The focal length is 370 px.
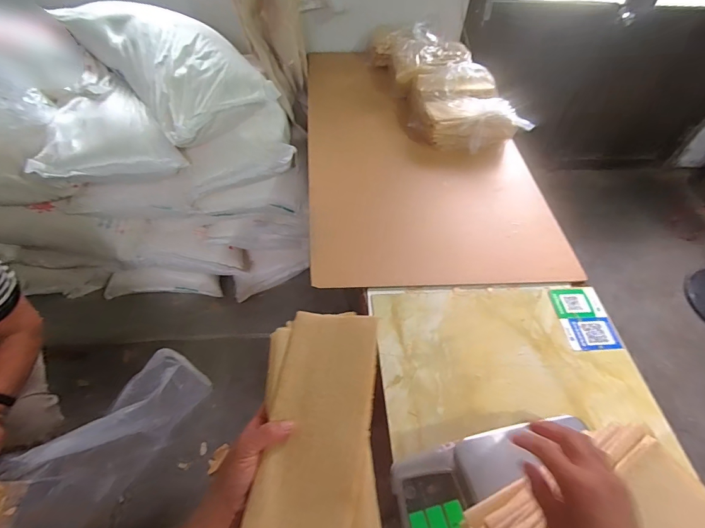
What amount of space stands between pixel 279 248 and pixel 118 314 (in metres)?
0.663

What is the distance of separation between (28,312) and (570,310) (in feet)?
4.416

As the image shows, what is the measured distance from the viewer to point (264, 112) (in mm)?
1248

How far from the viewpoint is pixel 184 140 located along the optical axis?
1.204 meters

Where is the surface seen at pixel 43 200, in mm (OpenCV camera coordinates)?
(-1075, -222, 1303)

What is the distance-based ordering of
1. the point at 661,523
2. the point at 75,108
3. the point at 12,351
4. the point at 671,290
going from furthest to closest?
the point at 671,290 > the point at 75,108 > the point at 12,351 > the point at 661,523

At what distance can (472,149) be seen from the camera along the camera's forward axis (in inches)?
48.61

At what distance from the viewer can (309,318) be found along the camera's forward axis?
1.678ft

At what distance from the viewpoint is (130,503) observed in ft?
3.812

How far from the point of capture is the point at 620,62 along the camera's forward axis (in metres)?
1.957

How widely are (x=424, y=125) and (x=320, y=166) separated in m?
0.368

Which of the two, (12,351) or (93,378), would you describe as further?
(93,378)

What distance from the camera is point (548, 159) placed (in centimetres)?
215.6

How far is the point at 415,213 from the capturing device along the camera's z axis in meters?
1.073

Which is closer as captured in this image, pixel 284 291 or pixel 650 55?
pixel 284 291

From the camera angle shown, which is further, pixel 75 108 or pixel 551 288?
pixel 75 108

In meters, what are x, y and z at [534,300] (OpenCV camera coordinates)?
(0.446, 0.089, 0.918)

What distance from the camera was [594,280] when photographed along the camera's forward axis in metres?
1.851

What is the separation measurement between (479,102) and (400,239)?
0.542 meters

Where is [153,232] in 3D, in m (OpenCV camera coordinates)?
(-0.805, -0.126, 1.516)

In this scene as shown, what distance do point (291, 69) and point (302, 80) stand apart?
0.208 feet

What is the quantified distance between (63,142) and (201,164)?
438 mm

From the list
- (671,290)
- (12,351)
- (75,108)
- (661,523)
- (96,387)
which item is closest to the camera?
(661,523)
